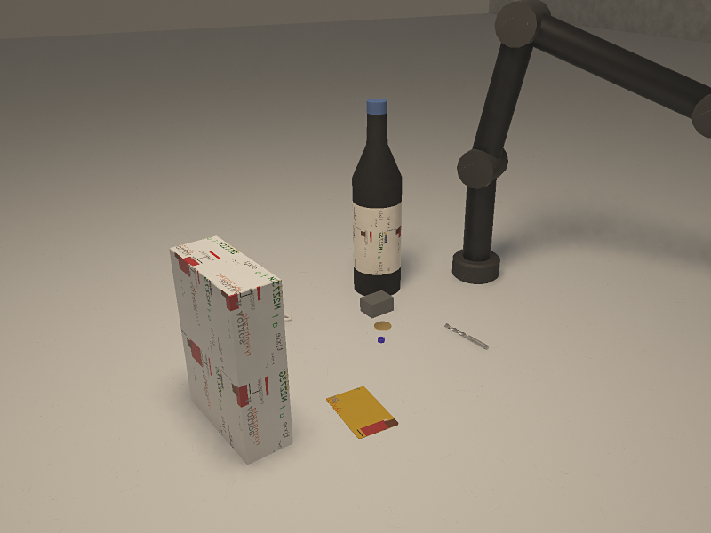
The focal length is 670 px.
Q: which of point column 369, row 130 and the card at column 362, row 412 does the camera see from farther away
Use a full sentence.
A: As for point column 369, row 130 and the card at column 362, row 412, the farther away is point column 369, row 130.
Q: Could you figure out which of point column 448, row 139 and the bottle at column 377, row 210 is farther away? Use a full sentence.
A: Comparing point column 448, row 139 with the bottle at column 377, row 210, the object at greater depth is point column 448, row 139.
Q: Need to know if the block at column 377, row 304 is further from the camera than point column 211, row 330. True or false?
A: true
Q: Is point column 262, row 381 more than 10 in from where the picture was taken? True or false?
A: true
